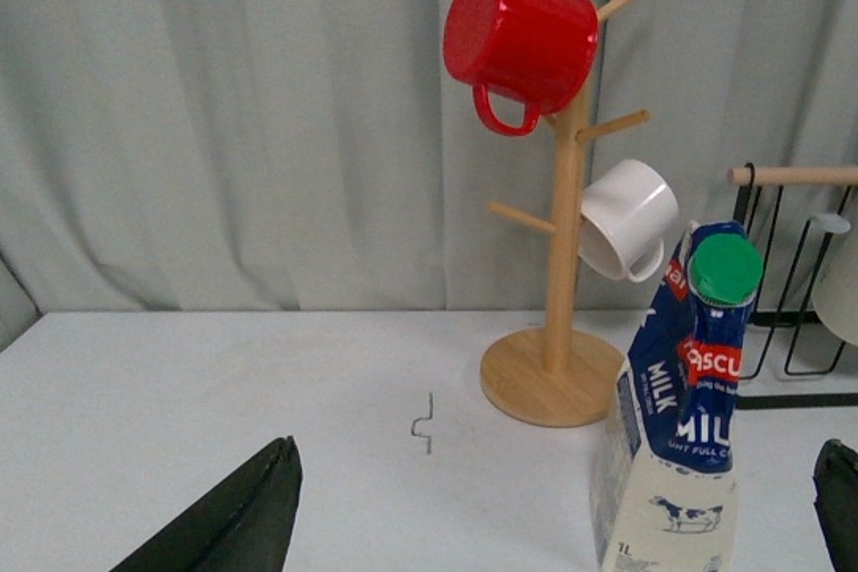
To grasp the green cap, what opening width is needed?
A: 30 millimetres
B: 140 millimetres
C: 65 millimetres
A
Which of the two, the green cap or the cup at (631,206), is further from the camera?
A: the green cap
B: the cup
B
